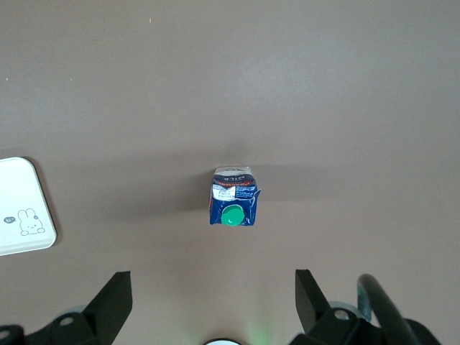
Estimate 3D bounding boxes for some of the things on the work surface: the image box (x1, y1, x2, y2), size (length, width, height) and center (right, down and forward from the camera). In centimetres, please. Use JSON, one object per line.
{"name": "blue milk carton", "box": [209, 167, 260, 226], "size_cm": [7.0, 6.7, 20.7], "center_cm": [0.8, 2.8, 50.6]}

